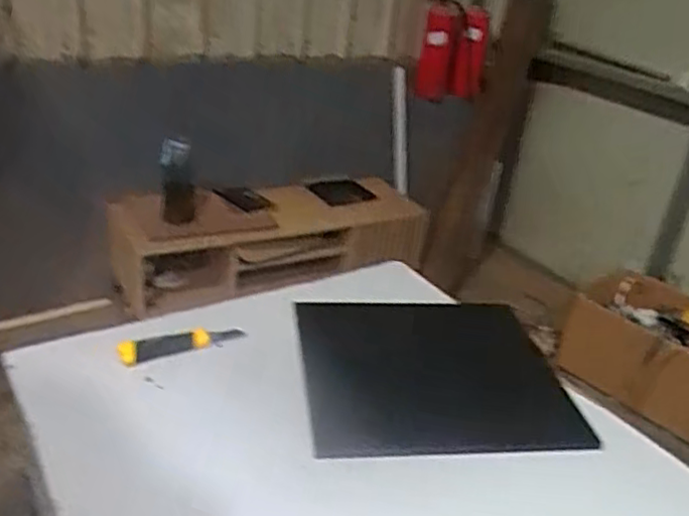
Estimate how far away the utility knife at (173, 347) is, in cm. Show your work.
Opposite edges: (118, 355), (242, 331)
True span across the line of sight ≈ 18.4 cm
Span in the image = √((242 - 118)² + (355 - 331)²) = 126 px
Focal length ≈ 660 px
Distance = focal length × true span / span in the image = 660 × 18.4 / 126 = 96.4 cm
